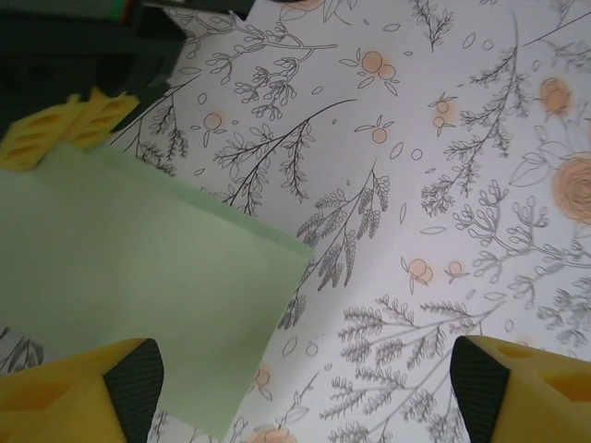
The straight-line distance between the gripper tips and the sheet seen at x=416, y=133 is 146 millimeters.
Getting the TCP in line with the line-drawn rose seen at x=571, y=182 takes 150 millimeters right and 5 millimeters up.
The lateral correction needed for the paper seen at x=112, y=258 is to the left.
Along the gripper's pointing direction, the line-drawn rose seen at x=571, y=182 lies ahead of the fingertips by 120 millimeters.
